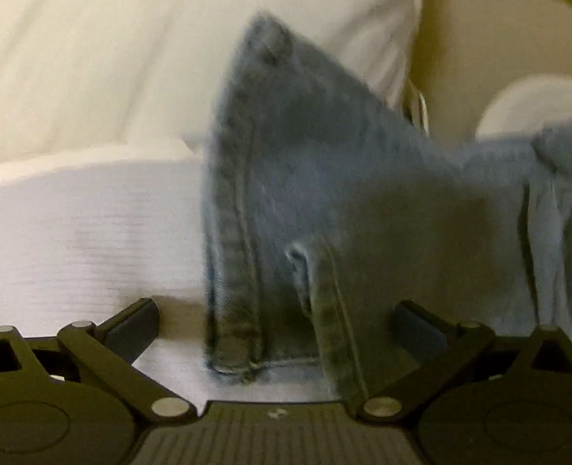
The estimated depth of the spot at pixel (414, 175) from the camera is 7.1 inches.
The estimated depth of the spot at pixel (385, 30) from the camera is 6.8 inches.
The estimated depth of the spot at pixel (278, 181) from the camera is 5.7 inches.
